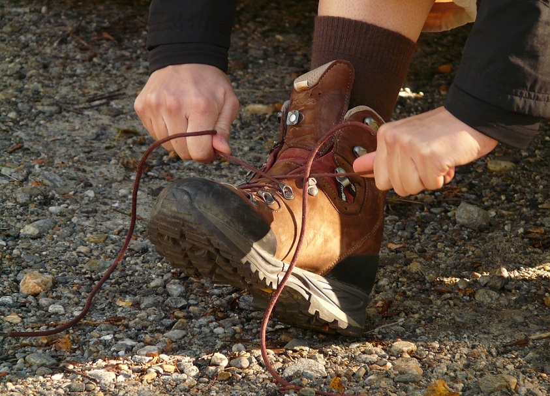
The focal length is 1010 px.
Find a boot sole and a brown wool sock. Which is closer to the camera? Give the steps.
Boot sole: pixel (251, 267), depth ≈ 94.1 cm
Brown wool sock: pixel (366, 59), depth ≈ 107.2 cm
Compare the depths: 94.1 < 107.2
Answer: boot sole
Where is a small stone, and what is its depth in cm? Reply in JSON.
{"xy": [305, 369], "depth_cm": 96.7}
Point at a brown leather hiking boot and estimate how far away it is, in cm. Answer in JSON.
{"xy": [275, 213], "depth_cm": 98.6}
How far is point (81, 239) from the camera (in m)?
1.199
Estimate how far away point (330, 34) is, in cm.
108.4
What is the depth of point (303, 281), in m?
0.991
